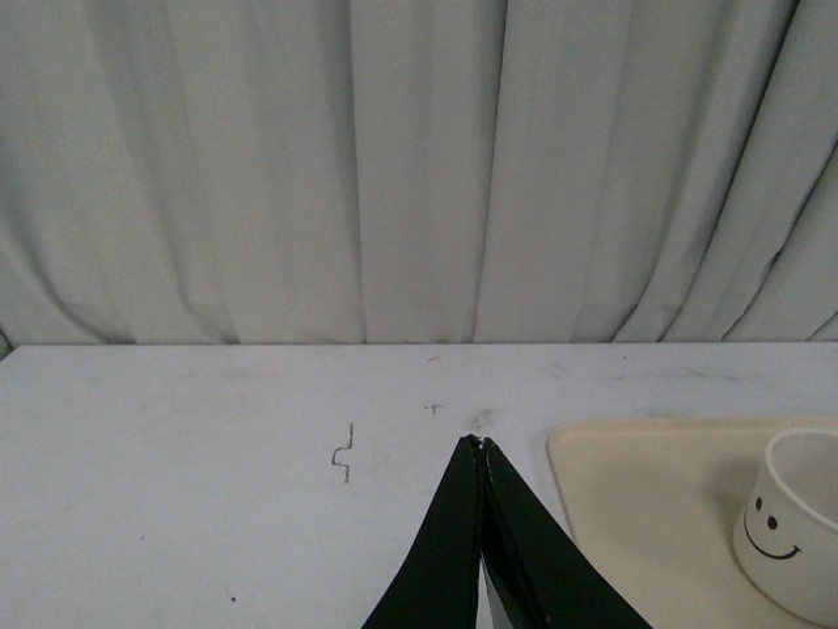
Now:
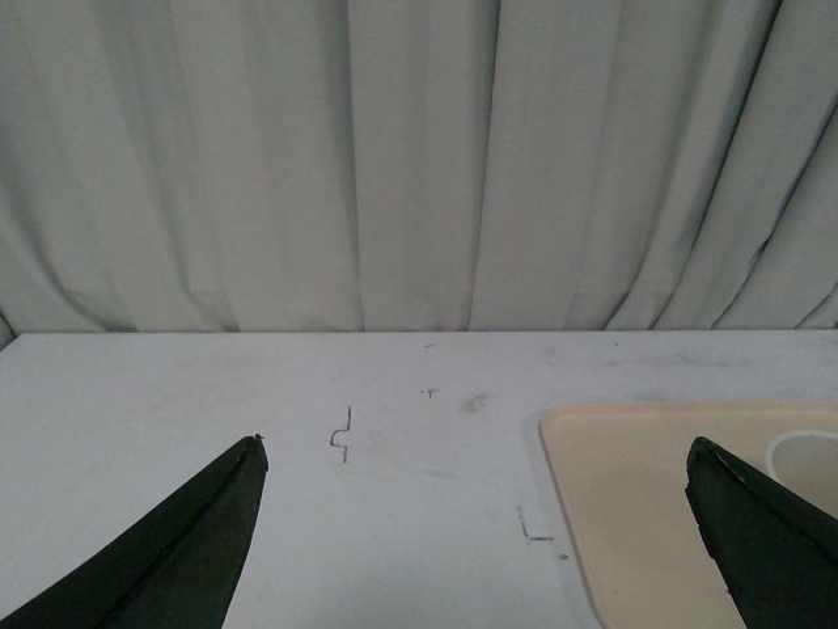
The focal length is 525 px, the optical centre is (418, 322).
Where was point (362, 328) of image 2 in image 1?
[364, 340]
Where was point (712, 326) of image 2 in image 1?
[722, 339]
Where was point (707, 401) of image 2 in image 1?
[719, 418]
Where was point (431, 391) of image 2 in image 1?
[435, 406]
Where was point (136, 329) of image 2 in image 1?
[135, 341]
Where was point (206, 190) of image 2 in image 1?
[205, 202]
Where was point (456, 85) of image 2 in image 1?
[461, 95]
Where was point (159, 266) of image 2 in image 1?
[157, 278]
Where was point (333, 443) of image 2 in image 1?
[334, 462]
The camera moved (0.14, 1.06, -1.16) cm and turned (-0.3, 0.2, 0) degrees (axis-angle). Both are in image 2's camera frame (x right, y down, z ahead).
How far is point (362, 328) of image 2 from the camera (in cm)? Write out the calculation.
Same point in image 1: (364, 340)
Lens distortion: small
Corrected for the turn = (364, 340) rotated by (0.3, -0.2, 0) degrees = (362, 337)
Parallax in y = 337 − 328 = 9 px, too small to triangulate
Depth ≈ 60.1 cm
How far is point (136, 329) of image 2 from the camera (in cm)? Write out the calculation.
Same point in image 1: (135, 341)
Lens distortion: small
Corrected for the turn = (135, 341) rotated by (0.3, -0.2, 0) degrees = (133, 338)
Parallax in y = 338 − 329 = 9 px, too small to triangulate
Depth ≈ 59.9 cm
